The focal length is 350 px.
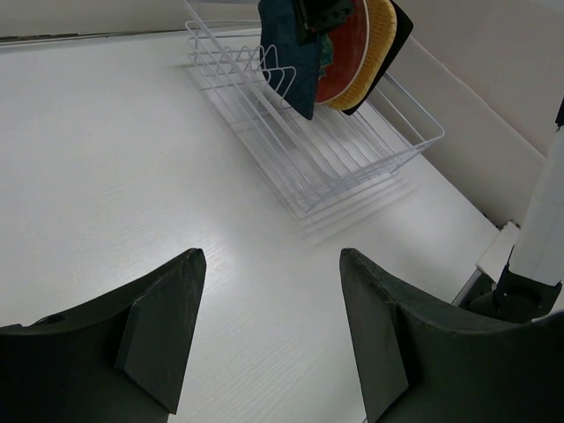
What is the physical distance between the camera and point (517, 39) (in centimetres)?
59.5

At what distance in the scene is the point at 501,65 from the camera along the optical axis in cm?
62.6

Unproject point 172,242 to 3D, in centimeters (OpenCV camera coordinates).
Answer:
(-14.1, 3.3, 43.1)

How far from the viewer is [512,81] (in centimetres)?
62.4

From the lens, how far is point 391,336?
0.270 feet

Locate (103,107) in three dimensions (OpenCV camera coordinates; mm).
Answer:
(-270, -163, 509)

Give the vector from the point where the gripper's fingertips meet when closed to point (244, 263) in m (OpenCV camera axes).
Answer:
(-0.046, 0.046, 0.302)

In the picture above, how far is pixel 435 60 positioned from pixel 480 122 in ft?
0.516

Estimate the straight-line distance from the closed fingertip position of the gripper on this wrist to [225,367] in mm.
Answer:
274

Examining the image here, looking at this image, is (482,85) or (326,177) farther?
(482,85)

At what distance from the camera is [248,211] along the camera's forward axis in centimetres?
50.0

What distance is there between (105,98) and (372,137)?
0.498 meters

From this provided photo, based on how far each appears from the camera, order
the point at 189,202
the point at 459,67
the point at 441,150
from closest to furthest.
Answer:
the point at 189,202 < the point at 459,67 < the point at 441,150

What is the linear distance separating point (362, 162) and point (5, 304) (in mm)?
566

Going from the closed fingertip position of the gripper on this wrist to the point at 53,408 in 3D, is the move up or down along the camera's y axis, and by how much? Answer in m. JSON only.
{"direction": "down", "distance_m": 0.017}

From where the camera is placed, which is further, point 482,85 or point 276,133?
point 482,85

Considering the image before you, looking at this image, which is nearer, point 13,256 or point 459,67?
point 13,256

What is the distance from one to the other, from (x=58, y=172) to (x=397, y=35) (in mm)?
539

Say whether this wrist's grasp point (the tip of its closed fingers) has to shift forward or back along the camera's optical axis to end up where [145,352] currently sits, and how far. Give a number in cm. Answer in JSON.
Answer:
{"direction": "back", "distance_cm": 6.1}

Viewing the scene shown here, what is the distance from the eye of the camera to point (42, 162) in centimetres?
42.7

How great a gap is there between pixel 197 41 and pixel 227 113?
17.4 centimetres

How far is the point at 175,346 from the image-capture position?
11.2cm

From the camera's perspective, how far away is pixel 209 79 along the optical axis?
0.632 m

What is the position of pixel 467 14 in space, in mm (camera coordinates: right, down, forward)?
(338, -373, 631)

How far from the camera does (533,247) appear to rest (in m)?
0.404

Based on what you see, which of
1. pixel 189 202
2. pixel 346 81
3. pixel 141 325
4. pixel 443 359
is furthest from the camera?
pixel 346 81

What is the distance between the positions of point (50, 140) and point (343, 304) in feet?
1.462
